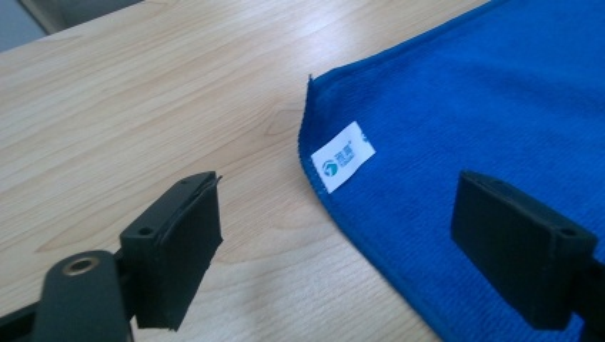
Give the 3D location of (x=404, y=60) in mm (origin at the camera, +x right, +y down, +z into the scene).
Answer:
(66, -71, 199)

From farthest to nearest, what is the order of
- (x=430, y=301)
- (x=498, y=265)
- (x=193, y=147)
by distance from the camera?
1. (x=193, y=147)
2. (x=430, y=301)
3. (x=498, y=265)

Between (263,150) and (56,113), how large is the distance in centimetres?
13.9

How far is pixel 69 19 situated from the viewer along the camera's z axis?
127.1 cm

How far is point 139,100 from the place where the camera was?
7.79 inches

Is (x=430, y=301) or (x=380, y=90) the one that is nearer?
(x=430, y=301)

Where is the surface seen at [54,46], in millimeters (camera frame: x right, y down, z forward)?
(-188, -95, 232)

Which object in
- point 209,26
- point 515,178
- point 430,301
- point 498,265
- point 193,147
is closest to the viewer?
point 498,265

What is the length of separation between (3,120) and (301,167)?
19.3cm

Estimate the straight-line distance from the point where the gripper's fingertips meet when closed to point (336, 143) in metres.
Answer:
0.05

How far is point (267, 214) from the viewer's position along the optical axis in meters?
0.15

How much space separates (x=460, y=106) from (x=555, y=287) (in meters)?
0.14

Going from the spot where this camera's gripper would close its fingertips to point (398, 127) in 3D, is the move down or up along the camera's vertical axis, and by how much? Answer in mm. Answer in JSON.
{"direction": "up", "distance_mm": 32}

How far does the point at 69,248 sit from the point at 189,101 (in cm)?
10.2

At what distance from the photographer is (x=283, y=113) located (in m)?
0.19

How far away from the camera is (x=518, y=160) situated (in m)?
0.16

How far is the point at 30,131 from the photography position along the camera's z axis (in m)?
0.19

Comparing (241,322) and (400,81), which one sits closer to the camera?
(241,322)

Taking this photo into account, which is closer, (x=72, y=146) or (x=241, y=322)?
(x=241, y=322)

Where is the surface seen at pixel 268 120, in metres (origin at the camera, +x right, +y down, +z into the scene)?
(-0.020, -0.030, 0.184)

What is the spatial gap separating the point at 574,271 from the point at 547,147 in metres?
0.13

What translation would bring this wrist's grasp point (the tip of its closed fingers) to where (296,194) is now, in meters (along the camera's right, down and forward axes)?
(-0.013, 0.005, 0.044)

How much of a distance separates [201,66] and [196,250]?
0.549 ft

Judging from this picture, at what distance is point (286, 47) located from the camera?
0.22 m

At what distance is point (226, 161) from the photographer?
0.558 feet

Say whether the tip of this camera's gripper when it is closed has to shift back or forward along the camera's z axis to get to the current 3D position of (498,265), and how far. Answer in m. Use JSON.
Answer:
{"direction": "back", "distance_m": 0.035}

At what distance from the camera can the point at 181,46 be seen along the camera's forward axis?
0.23 m
